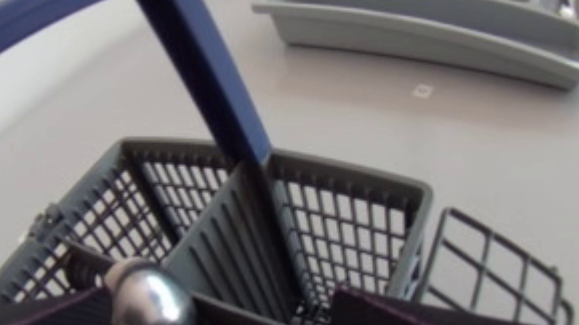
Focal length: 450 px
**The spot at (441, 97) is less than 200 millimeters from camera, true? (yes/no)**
no

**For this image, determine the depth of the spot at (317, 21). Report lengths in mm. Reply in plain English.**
It's roughly 449 millimeters from the lens.

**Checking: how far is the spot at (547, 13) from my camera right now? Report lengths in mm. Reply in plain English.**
Maybe 370 millimeters.

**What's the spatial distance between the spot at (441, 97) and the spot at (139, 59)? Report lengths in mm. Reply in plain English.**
~415 millimeters

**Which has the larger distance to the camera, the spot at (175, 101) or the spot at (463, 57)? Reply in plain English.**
My answer is the spot at (175, 101).

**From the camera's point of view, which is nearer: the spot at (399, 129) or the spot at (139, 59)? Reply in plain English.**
The spot at (399, 129) is closer.

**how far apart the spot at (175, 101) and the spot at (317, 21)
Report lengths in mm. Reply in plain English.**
Just about 173 millimeters.

